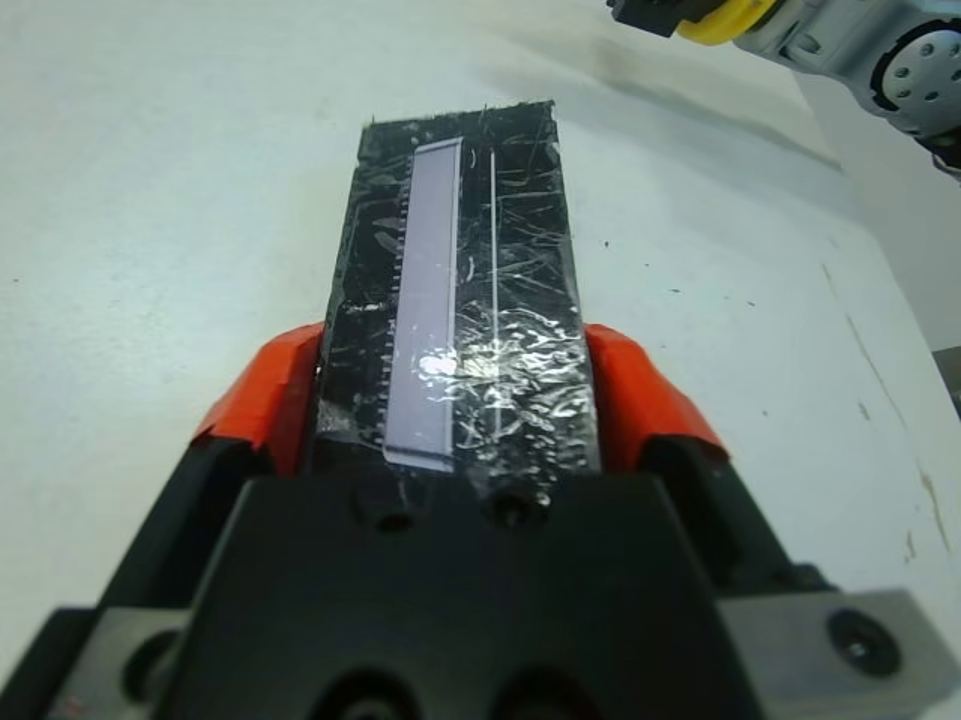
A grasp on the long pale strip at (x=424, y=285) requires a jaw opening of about 1.4 cm.
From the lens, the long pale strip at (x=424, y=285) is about 11.3 cm away.
